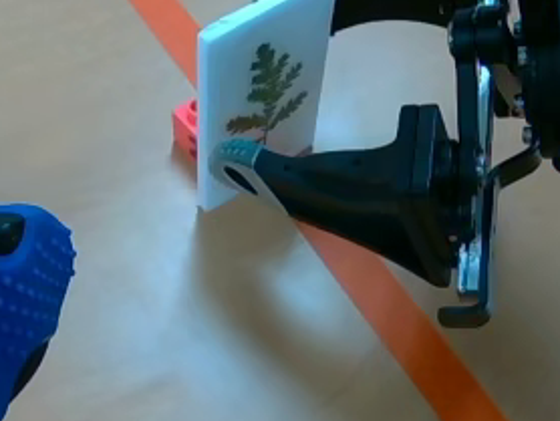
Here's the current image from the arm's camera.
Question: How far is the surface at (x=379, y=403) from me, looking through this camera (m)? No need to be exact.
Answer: 0.27m.

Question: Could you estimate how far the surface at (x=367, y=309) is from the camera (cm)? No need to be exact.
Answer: 28cm.

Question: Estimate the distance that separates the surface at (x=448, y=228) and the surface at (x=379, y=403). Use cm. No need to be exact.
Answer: 8cm.

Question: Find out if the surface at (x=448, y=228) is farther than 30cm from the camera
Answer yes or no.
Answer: No.

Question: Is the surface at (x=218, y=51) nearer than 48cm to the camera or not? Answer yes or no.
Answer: Yes.

